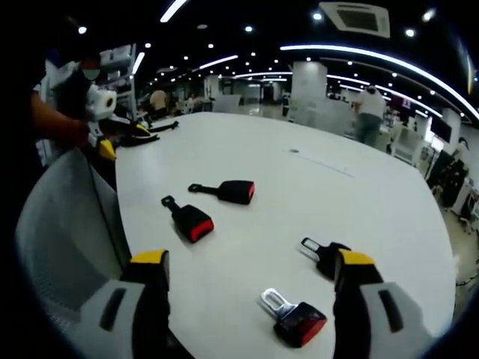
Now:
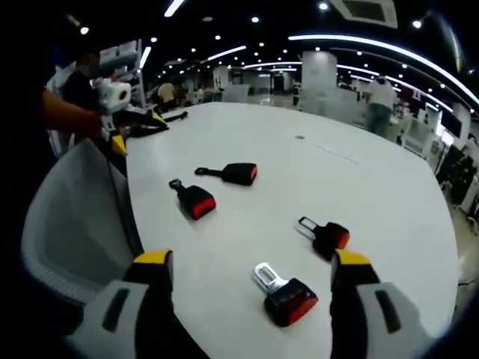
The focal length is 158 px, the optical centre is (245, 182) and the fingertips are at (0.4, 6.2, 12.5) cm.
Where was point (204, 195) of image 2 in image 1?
[201, 216]
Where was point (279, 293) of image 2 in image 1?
[289, 318]
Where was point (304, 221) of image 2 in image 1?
[306, 242]
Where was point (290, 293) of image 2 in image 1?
[299, 316]
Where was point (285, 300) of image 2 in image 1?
[296, 323]
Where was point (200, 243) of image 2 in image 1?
[200, 267]
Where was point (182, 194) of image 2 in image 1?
[178, 215]
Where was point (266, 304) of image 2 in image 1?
[276, 329]
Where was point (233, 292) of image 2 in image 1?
[240, 316]
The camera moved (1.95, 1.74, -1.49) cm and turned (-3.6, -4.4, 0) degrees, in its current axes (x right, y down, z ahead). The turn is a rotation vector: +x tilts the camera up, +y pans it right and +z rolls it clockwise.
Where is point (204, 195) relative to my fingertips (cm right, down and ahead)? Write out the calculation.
Same point in image 1: (201, 216)
Lens distortion: too large to triangulate
Depth by eye ≈ 26.8 cm
Right of the camera = (x - centre x) · depth / focal length = (204 - 245) · 26.8 / 158 = -7.0 cm
Down from the camera = (y - centre y) · depth / focal length = (195 - 182) · 26.8 / 158 = 2.2 cm
Offset = (right, down, depth) - fingertips = (-7.0, 2.2, 26.8) - (0.4, 6.2, 12.5) = (-7.4, -4.0, 14.3) cm
Would closing now pinch that exact spot? no
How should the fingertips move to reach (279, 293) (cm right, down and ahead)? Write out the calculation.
Same point in image 1: (289, 318)
Lens distortion: too large to triangulate
Depth by eye ≈ 13.5 cm
Right of the camera ≈ 3.6 cm
Down from the camera ≈ 11.8 cm
Offset = (right, down, depth) - fingertips = (3.6, 11.8, 13.5) - (0.4, 6.2, 12.5) = (3.2, 5.6, 1.0) cm
Would closing now pinch that exact spot? no
